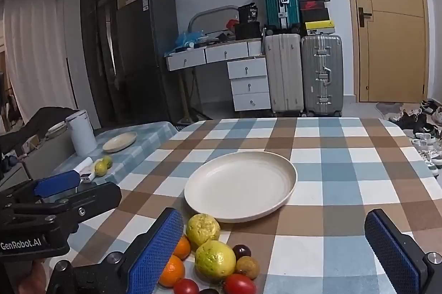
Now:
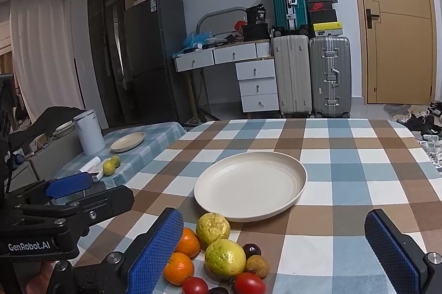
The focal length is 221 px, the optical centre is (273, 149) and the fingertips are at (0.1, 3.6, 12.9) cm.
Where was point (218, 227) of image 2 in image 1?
[207, 228]
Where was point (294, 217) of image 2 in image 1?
[284, 217]
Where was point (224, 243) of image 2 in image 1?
[214, 244]
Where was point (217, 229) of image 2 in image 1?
[207, 230]
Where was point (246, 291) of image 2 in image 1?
[237, 292]
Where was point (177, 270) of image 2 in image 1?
[168, 272]
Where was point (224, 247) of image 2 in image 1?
[213, 248]
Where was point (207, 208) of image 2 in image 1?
[197, 209]
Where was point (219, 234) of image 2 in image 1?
[209, 235]
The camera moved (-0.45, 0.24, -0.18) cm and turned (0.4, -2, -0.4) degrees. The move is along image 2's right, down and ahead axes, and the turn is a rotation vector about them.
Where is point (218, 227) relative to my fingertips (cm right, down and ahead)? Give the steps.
Match in image 1: (207, 228)
Lens distortion: small
Corrected for the turn = (207, 228) rotated by (-0.4, 2, 0.4) degrees = (215, 229)
Parallax in x = 215 − 218 = -3 px, too small to triangulate
Estimated depth ≈ 26.9 cm
Right of the camera ≈ -7.2 cm
Down from the camera ≈ 10.1 cm
Offset = (right, down, depth) − fingertips = (-7.2, 10.1, 26.9) − (0.1, 3.6, 12.9) = (-7.3, 6.5, 14.0) cm
Between the fingers? no
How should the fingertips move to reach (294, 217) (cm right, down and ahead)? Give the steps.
Match in image 1: (284, 217)
Lens distortion: small
Corrected for the turn = (284, 217) rotated by (-0.4, 2, 0.4) degrees = (291, 219)
Parallax in x = 291 − 294 = -3 px, too small to triangulate
Estimated depth ≈ 32.6 cm
Right of the camera ≈ 3.2 cm
Down from the camera ≈ 10.3 cm
Offset = (right, down, depth) − fingertips = (3.2, 10.3, 32.6) − (0.1, 3.6, 12.9) = (3.1, 6.7, 19.7) cm
Between the fingers? no
